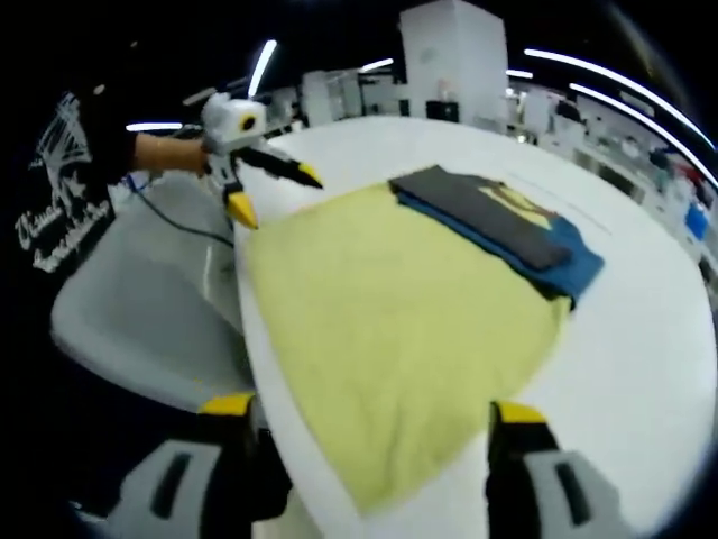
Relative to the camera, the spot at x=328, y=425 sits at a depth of 5.4 inches.
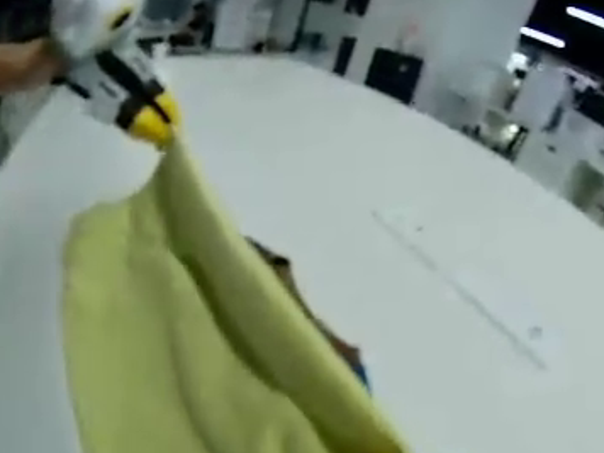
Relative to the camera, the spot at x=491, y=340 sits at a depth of 11.7 inches.
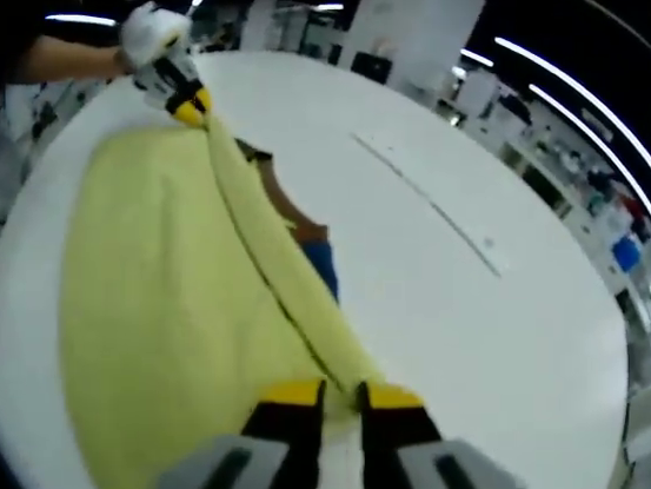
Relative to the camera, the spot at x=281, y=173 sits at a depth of 9.7 inches.
